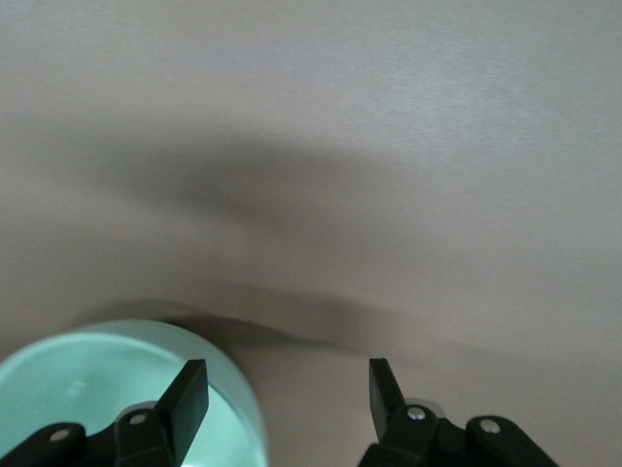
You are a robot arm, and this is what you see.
Calculate the distance from the bowl at pixel (108, 384) to the spot at (502, 170). In cm, please. No need to be exact. Answer: approximately 23 cm
distance from camera to the spot at (348, 331), in cm? No need to be exact. Answer: approximately 19 cm
Depth-wise, which is further back, the bowl at pixel (108, 384) or the spot at (377, 74)? Answer: the bowl at pixel (108, 384)
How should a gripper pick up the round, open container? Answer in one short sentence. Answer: Grip it gently by the rim, with one finger inside and one outside, and keep it level.
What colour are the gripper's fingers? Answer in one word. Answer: Black
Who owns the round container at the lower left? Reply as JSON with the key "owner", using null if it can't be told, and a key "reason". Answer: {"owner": null, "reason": "The photo doesn't show who owns it."}
From the spot at (377, 74), how far is the spot at (412, 344), in cm? No need to be exact. Answer: approximately 13 cm
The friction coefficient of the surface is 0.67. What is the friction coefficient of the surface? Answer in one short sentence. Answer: The surface's friction coefficient is 0.67.
